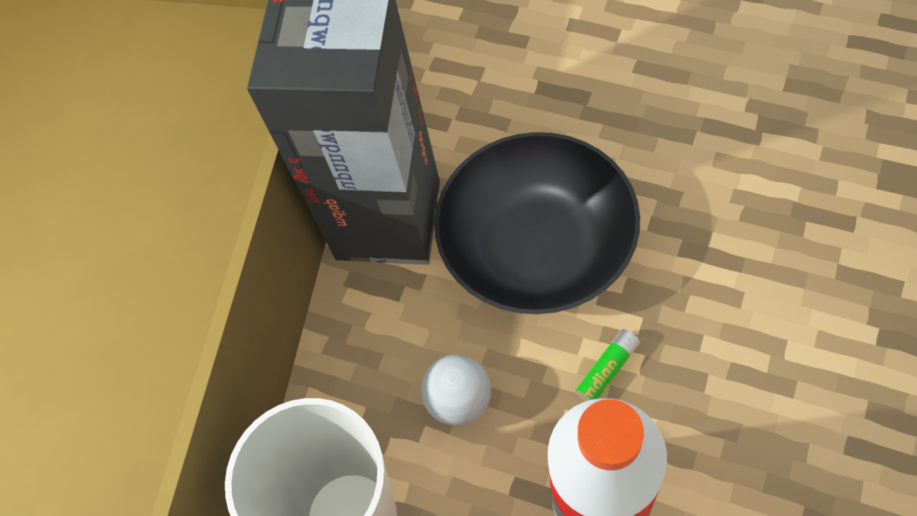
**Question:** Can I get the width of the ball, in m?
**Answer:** Roughly 0.041m

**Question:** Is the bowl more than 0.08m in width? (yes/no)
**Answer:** Yes

